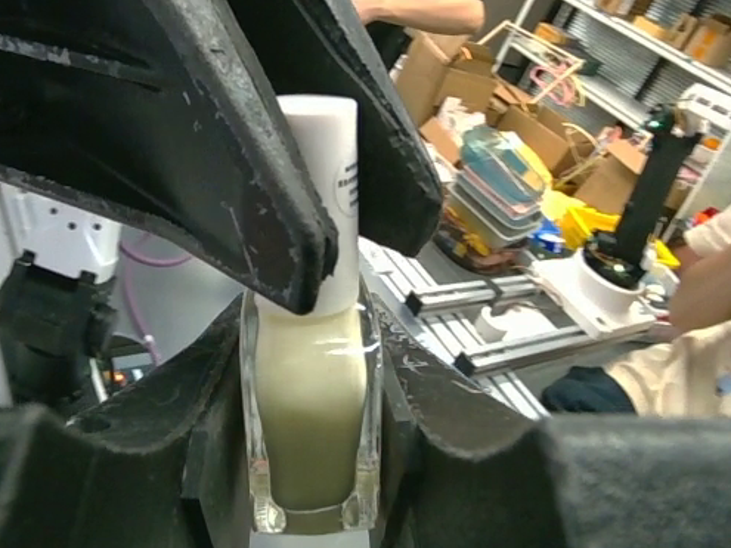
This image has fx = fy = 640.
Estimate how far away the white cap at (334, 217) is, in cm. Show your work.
Actual size ≈ 3.1 cm
Edge pixels: (317, 97), (348, 307)
Size in the image = √((348 - 317)² + (307 - 97)²) = 212 px
Distance = focal length × actual size / size in the image = 640 × 3.1 / 212 = 9.4 cm
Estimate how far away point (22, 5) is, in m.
0.112
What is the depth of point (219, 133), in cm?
8.6
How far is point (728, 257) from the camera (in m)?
0.862
